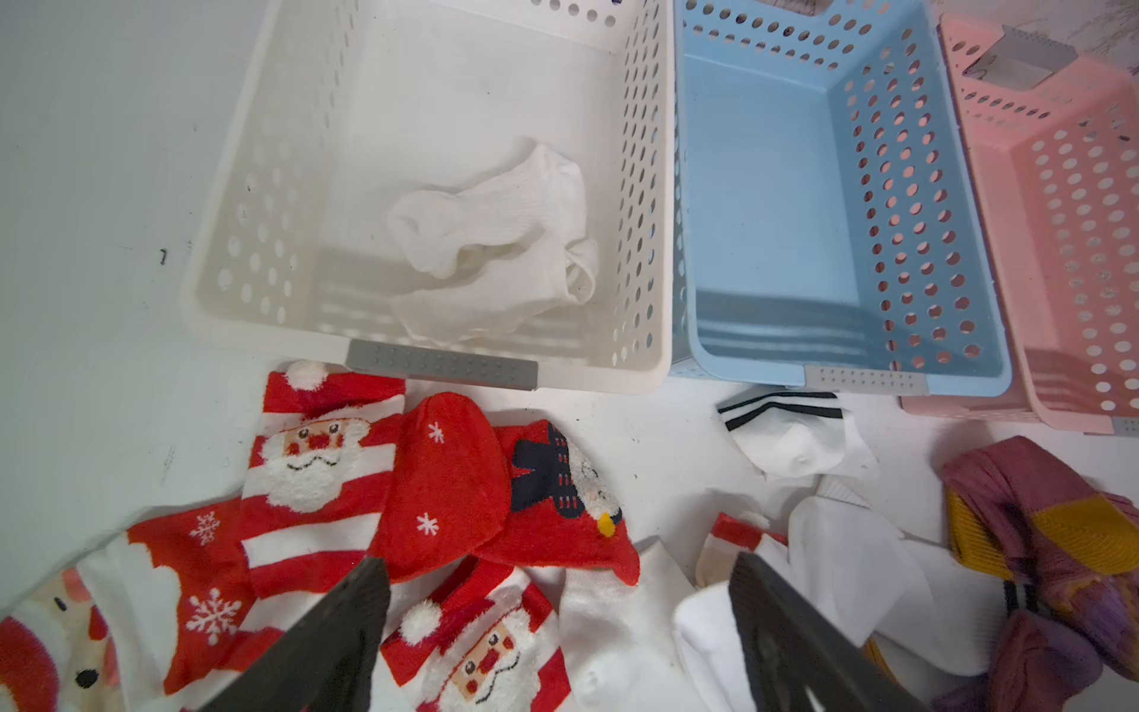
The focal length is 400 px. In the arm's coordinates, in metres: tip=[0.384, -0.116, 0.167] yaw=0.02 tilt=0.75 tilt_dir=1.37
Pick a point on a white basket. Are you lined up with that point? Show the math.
White basket: pixel (209, 296)
Going straight down, the gripper lands at: (516, 514)
Offset right in the image ≈ -0.132 m
Offset up in the image ≈ 0.089 m
Image right, in the arm's axes = (cos(yaw), sin(yaw)) = (cos(0.02), sin(0.02)) = (1.000, 0.020)
Image up, in the arm's axes = (-sin(yaw), cos(yaw)) = (-0.020, 1.000)
Move = offset right × image right + offset up × image up = -0.132 × (1.000, 0.020) + 0.089 × (-0.020, 1.000) = (-0.134, 0.086) m
Target = tip + move = (0.384, -0.116) + (-0.134, 0.086) = (0.250, -0.030) m
Distance to move = √((-0.134)² + 0.086²) = 0.159 m
Lined up (within 0.02 m)? 0.159 ≥ 0.02, so no
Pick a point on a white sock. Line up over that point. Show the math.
White sock: pixel (503, 213)
Going straight down, the gripper lands at: (516, 514)
Offset right in the image ≈ -0.012 m
Offset up in the image ≈ 0.163 m
Image right, in the arm's axes = (cos(yaw), sin(yaw)) = (cos(0.02), sin(0.02)) = (1.000, 0.020)
Image up, in the arm's axes = (-sin(yaw), cos(yaw)) = (-0.020, 1.000)
Move = offset right × image right + offset up × image up = -0.012 × (1.000, 0.020) + 0.163 × (-0.020, 1.000) = (-0.015, 0.163) m
Target = tip + move = (0.384, -0.116) + (-0.015, 0.163) = (0.369, 0.047) m
Distance to move = √((-0.015)² + 0.163²) = 0.164 m
Already lined up (within 0.02 m)? 0.164 ≥ 0.02, so no
